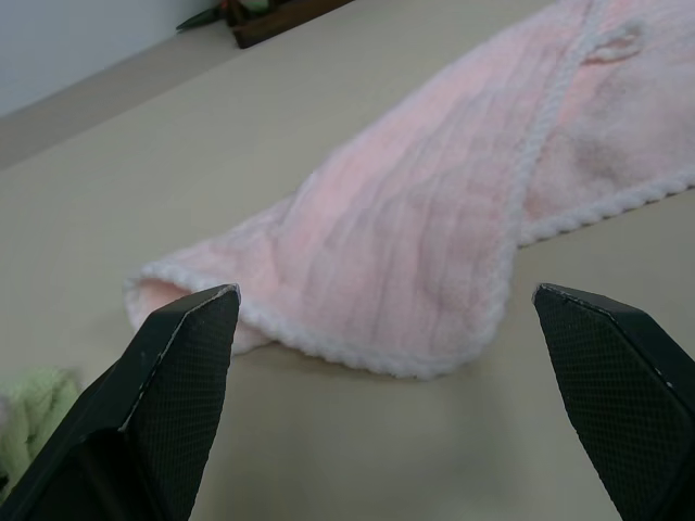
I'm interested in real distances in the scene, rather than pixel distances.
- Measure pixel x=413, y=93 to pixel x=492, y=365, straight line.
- Straight line: 20.9cm.
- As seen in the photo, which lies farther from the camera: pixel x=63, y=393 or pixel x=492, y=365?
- Farther: pixel x=63, y=393
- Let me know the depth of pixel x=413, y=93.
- Around 29.4cm.
